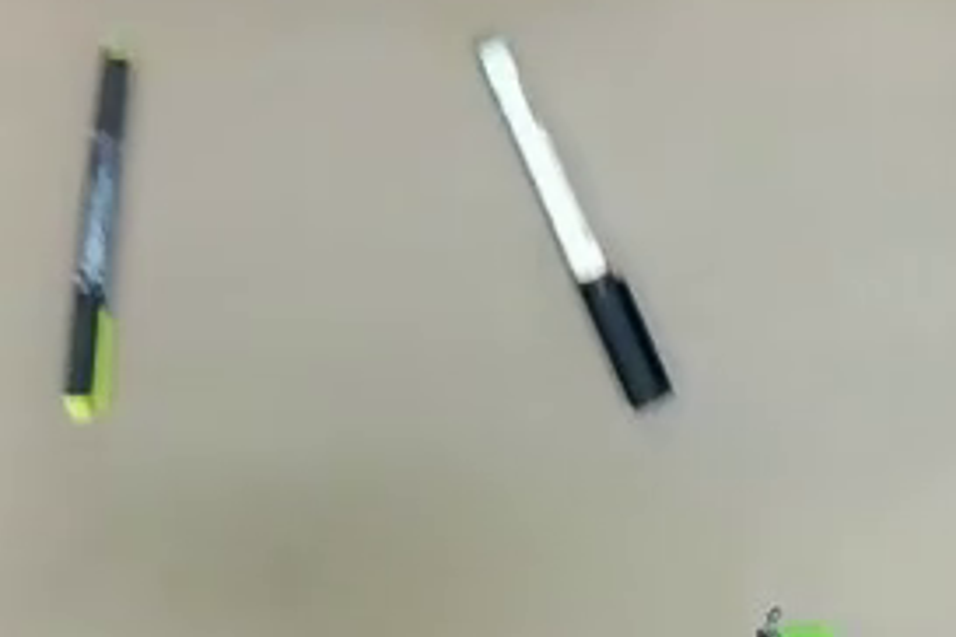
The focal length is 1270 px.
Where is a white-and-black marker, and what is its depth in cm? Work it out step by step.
Location: (604, 292)
Edge pixels: (492, 40), (654, 401)
Size in the image = sqrt((654 - 492)^2 + (401 - 40)^2) = 396 px
Actual size ≈ 13.5 cm
Distance from the camera = focal length * actual size / size in the image = 1270 * 13.5 / 396 = 43.3 cm
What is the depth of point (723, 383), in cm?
42.2
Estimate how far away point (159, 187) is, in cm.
44.6
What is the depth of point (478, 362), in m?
0.432
